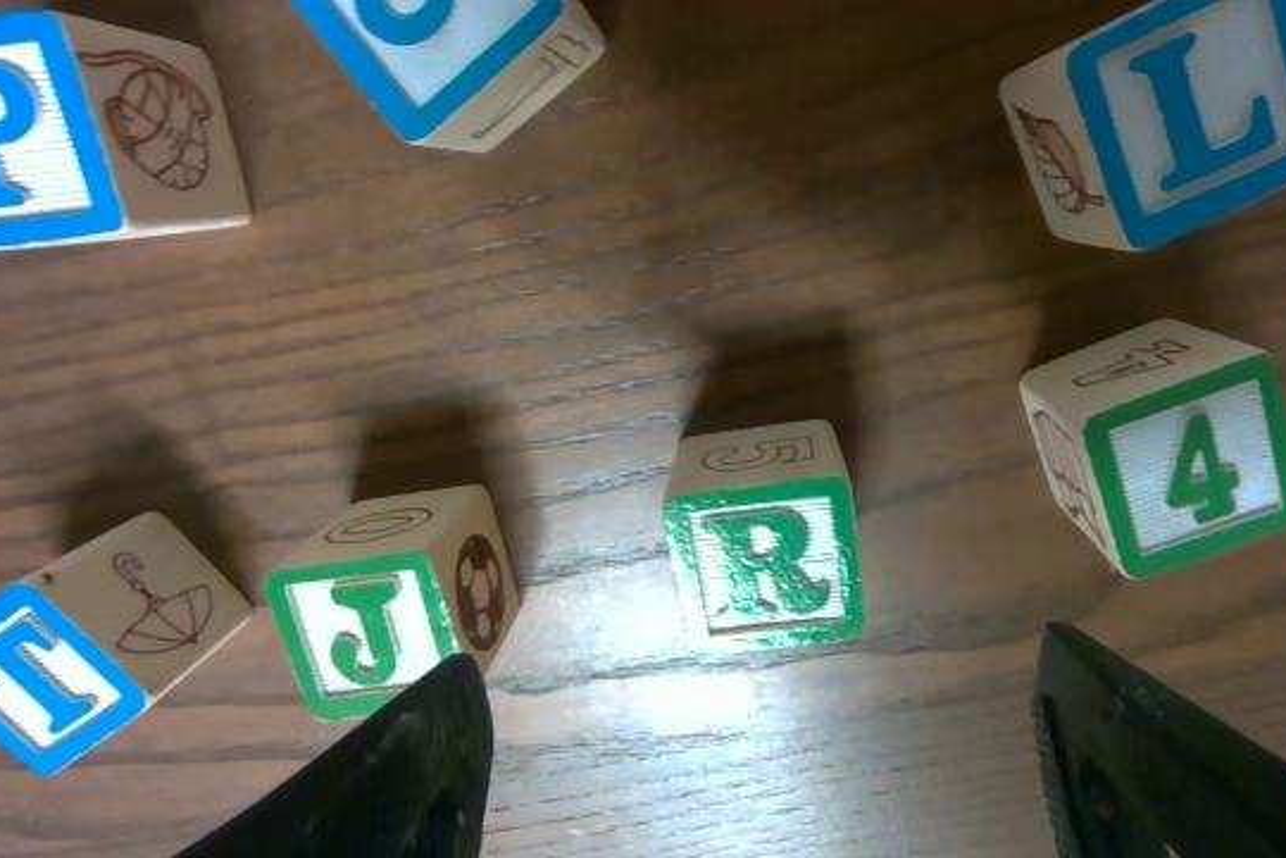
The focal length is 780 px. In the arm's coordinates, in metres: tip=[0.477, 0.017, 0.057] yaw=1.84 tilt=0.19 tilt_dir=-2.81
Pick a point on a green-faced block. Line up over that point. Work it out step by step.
Green-faced block: pixel (760, 515)
Going straight down, the gripper lands at: (743, 590)
Offset right in the image ≈ 0.002 m
Offset up in the image ≈ 0.013 m
Image right, in the arm's axes = (cos(yaw), sin(yaw)) = (cos(1.84), sin(1.84)) = (-0.266, 0.964)
Image up, in the arm's axes = (-sin(yaw), cos(yaw)) = (-0.964, -0.266)
Move = offset right × image right + offset up × image up = 0.002 × (-0.266, 0.964) + 0.013 × (-0.964, -0.266) = (-0.013, -0.002) m
Goal = tip + move = (0.477, 0.017) + (-0.013, -0.002) = (0.464, 0.015) m
Distance to move = √((-0.013)² + (-0.002)²) = 0.013 m
Already lined up (within 0.02 m)? 0.013 < 0.02, so yes
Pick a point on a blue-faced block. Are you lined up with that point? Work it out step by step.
Blue-faced block: pixel (458, 63)
Going straight down, the gripper lands at: (743, 590)
Offset right in the image ≈ -0.038 m
Offset up in the image ≈ 0.079 m
Image right, in the arm's axes = (cos(yaw), sin(yaw)) = (cos(1.84), sin(1.84)) = (-0.266, 0.964)
Image up, in the arm's axes = (-sin(yaw), cos(yaw)) = (-0.964, -0.266)
Move = offset right × image right + offset up × image up = -0.038 × (-0.266, 0.964) + 0.079 × (-0.964, -0.266) = (-0.066, -0.058) m
Goal = tip + move = (0.477, 0.017) + (-0.066, -0.058) = (0.411, -0.041) m
Distance to move = √((-0.066)² + (-0.058)²) = 0.088 m
Lined up (within 0.02 m)? 0.088 ≥ 0.02, so no
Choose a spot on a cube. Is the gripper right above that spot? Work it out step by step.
Cube: pixel (1158, 413)
Going straight down, the gripper lands at: (743, 590)
Offset right in the image ≈ 0.062 m
Offset up in the image ≈ 0.031 m
Image right, in the arm's axes = (cos(yaw), sin(yaw)) = (cos(1.84), sin(1.84)) = (-0.266, 0.964)
Image up, in the arm's axes = (-sin(yaw), cos(yaw)) = (-0.964, -0.266)
Move = offset right × image right + offset up × image up = 0.062 × (-0.266, 0.964) + 0.031 × (-0.964, -0.266) = (-0.046, 0.052) m
Goal = tip + move = (0.477, 0.017) + (-0.046, 0.052) = (0.431, 0.069) m
Distance to move = √((-0.046)² + 0.052²) = 0.069 m
Lined up (within 0.02 m)? 0.069 ≥ 0.02, so no
